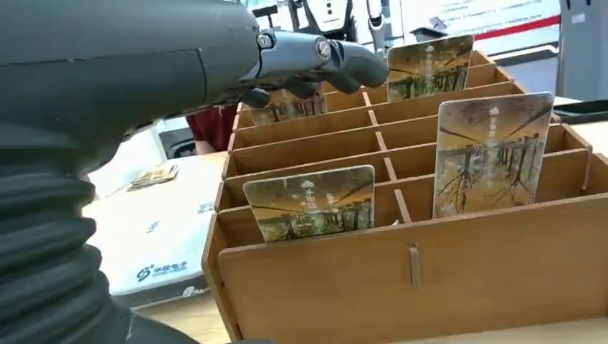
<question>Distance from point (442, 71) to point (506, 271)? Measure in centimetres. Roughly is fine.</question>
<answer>12 cm</answer>
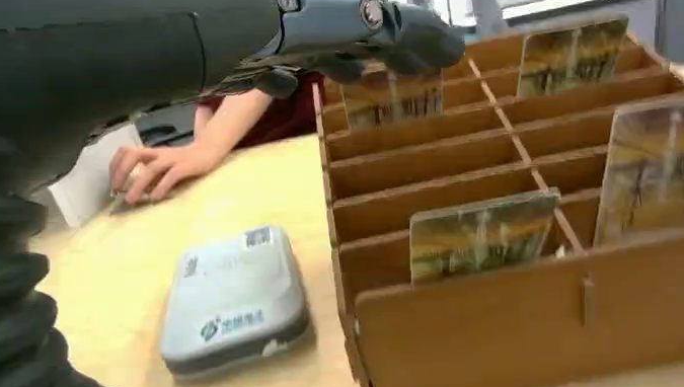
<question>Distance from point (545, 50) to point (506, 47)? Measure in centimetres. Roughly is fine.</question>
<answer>5 cm</answer>
